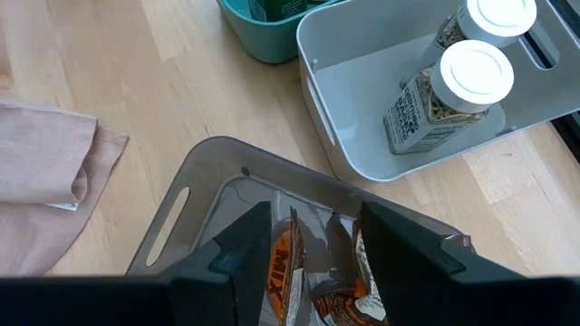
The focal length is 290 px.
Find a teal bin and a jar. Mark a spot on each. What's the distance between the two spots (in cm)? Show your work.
Teal bin: pixel (266, 37), depth ≈ 24.1 cm
Jar: pixel (448, 96), depth ≈ 17.8 cm
Gap across the image ≈ 13.2 cm
Depth gap = 24.1 − 17.8 = 6.3 cm
Distance = √(gap across the image² + depth gap²) = √(13.2² + 6.3²) = 14.6 cm
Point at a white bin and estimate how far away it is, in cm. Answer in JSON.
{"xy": [365, 37], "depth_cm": 27.3}
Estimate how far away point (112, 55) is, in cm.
30.1
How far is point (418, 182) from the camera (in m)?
0.27
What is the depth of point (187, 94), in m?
0.29
